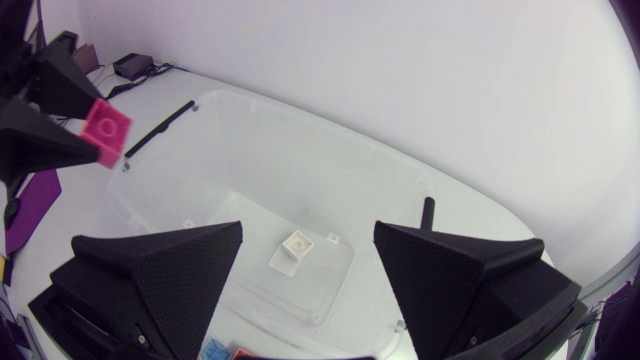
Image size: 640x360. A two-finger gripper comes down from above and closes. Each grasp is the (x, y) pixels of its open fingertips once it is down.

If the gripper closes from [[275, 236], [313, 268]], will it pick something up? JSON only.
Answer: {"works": true}

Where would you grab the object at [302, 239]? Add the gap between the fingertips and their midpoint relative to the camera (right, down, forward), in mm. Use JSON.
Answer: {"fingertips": [[285, 238], [311, 258]], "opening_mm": 49, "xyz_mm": [-18, 116, 316]}

